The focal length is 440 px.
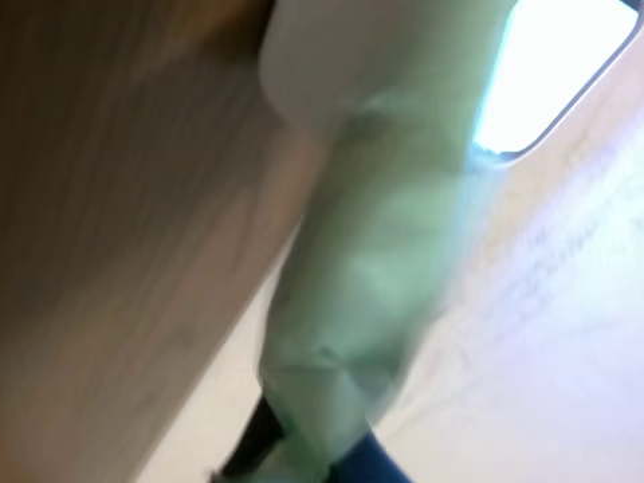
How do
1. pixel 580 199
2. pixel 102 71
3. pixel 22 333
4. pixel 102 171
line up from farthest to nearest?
pixel 580 199
pixel 22 333
pixel 102 171
pixel 102 71

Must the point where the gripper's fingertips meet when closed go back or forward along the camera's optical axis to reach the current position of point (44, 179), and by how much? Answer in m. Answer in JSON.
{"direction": "forward", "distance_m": 0.027}

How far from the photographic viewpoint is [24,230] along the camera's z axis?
12.9 cm

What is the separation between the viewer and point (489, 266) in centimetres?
27.9

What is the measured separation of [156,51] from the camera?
122mm

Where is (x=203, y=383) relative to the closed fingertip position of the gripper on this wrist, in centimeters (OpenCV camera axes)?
(-11.2, 10.5, 32.8)

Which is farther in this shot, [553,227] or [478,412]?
[478,412]

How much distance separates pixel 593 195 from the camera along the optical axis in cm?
24.6

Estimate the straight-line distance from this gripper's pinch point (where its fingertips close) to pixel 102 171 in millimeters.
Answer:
98

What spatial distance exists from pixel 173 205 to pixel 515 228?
0.20 m

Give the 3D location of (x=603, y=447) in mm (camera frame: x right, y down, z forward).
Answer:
(169, 125, 272)

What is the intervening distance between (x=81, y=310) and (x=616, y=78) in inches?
11.19

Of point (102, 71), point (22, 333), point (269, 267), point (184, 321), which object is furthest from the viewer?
point (269, 267)

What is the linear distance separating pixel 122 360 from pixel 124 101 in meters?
0.18

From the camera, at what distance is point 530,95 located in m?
0.17

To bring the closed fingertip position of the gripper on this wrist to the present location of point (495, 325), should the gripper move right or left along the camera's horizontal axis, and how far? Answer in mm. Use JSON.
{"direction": "right", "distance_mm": 116}

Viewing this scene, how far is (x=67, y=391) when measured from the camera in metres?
0.23

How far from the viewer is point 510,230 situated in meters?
0.27

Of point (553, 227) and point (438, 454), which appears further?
point (438, 454)

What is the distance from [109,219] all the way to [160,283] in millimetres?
75

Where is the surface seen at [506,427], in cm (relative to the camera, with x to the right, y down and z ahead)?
(12.2, 12.4, 29.6)

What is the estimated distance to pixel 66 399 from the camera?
0.23 meters

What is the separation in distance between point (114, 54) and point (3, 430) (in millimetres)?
196

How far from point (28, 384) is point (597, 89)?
12.51 inches

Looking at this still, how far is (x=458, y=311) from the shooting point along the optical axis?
0.964 ft

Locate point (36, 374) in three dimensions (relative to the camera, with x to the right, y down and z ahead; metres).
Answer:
(-0.131, 0.061, 0.191)

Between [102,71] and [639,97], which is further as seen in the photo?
[639,97]
